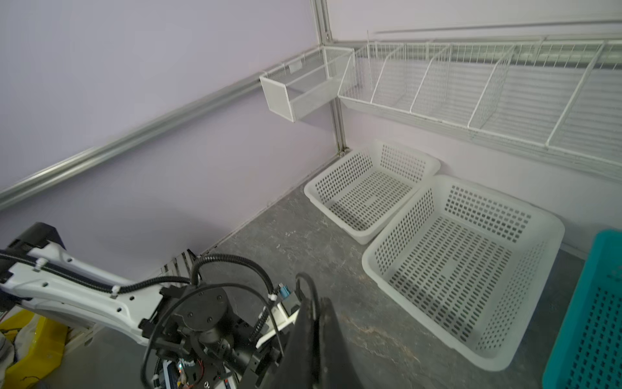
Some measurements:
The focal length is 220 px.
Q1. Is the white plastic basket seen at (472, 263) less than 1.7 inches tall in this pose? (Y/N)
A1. N

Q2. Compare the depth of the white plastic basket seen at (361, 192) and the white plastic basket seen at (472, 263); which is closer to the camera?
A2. The white plastic basket seen at (472, 263)

